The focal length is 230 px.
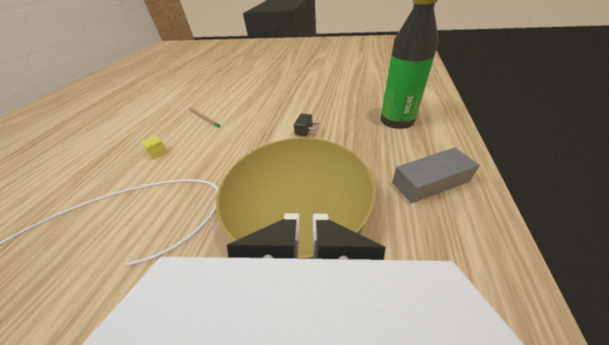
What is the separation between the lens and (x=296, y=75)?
61.1 centimetres

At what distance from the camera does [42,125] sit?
521mm

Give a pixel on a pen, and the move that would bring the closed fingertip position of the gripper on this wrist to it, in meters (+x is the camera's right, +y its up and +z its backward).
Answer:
[205, 117], offset (-0.206, 0.148, -0.320)

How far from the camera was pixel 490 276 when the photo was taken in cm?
22.2

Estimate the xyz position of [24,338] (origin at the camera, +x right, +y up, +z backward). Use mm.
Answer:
(-263, -156, -216)

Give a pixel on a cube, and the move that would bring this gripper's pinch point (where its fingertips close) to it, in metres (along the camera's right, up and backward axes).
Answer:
(154, 146), offset (-0.254, 0.077, -0.235)

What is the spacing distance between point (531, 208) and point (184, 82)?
5.848ft

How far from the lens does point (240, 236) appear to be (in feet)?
0.793

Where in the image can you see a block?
(434,174)

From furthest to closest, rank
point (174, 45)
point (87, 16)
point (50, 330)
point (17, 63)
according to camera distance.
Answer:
point (174, 45) → point (87, 16) → point (17, 63) → point (50, 330)

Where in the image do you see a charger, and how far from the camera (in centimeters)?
[304, 124], 39.3 centimeters

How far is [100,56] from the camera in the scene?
30.83 inches

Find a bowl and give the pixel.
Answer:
(295, 188)

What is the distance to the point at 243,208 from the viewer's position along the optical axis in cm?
28.7

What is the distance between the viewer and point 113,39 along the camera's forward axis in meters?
0.818

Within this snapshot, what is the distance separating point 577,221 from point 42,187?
2044mm

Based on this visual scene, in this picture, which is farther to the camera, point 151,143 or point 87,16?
point 87,16

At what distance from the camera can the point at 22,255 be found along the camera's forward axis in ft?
0.921

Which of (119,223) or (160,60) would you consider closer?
(119,223)

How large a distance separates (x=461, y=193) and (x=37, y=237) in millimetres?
551

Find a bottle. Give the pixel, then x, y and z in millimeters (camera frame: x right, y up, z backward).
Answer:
(410, 66), at (153, 153, -331)

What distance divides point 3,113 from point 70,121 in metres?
0.238

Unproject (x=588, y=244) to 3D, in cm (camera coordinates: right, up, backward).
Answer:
(138.4, -34.8, -111.8)
